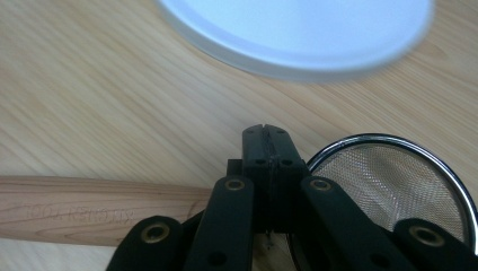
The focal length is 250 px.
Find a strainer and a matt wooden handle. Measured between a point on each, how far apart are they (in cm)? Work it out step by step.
Strainer: at (400, 183), depth ≈ 10.1 cm
Matt wooden handle: at (59, 210), depth ≈ 10.0 cm
Offset in the image plane ≈ 14.1 cm
Depth offset = 10.1 − 10.0 = 0.1 cm
Total distance = √(offset in the image plane² + depth offset²) = √(14.1² + 0.1²) = 14.1 cm
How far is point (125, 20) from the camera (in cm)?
14.8
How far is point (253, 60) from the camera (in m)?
0.135
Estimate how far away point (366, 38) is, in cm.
15.2
